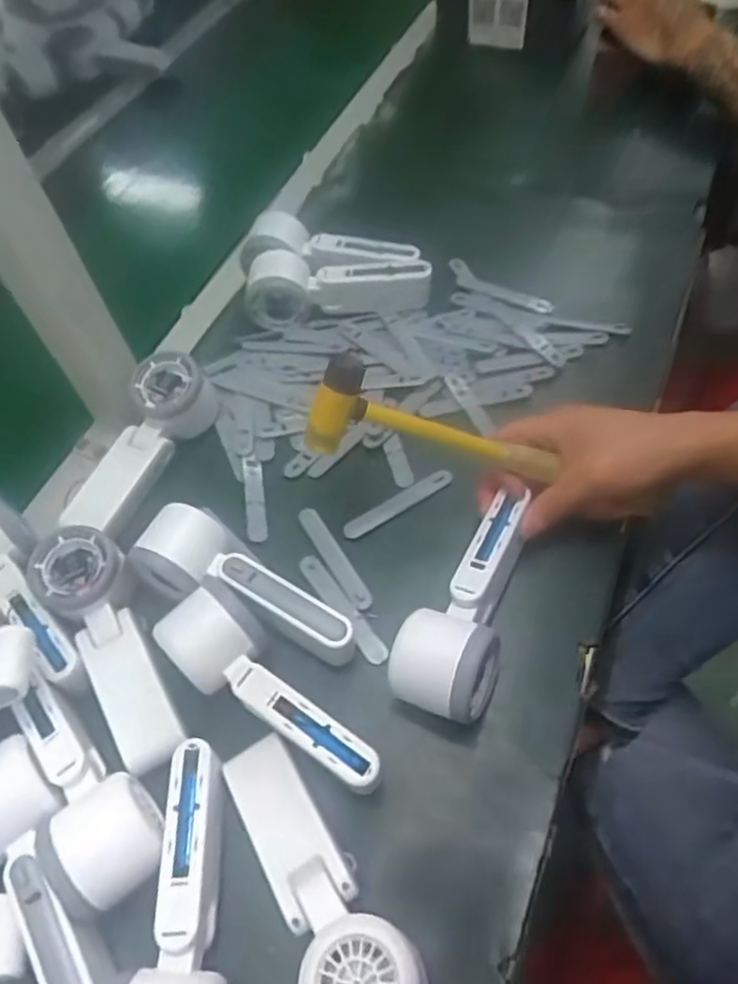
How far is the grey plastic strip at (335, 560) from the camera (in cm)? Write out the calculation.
Edges: (302, 510), (368, 610)
Actual size: about 8.7 cm
Size in pixels = sqrt((368 - 302)^2 + (610 - 510)^2) = 120 px
Focal length: about 680 px
Distance = focal length * actual size / size in pixels = 680 * 8.7 / 120 = 49.3 cm
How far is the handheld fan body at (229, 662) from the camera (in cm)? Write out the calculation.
Edges: (188, 597), (364, 794)
Actual size: about 16.3 cm
Size in pixels = sqrt((364 - 188)^2 + (794 - 597)^2) = 264 px
Distance = focal length * actual size / size in pixels = 680 * 16.3 / 264 = 42.0 cm
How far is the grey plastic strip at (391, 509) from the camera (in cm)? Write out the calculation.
Edges: (344, 536), (451, 473)
Actual size: about 9.5 cm
Size in pixels = sqrt((451 - 344)^2 + (536 - 473)^2) = 124 px
Distance = focal length * actual size / size in pixels = 680 * 9.5 / 124 = 52.1 cm
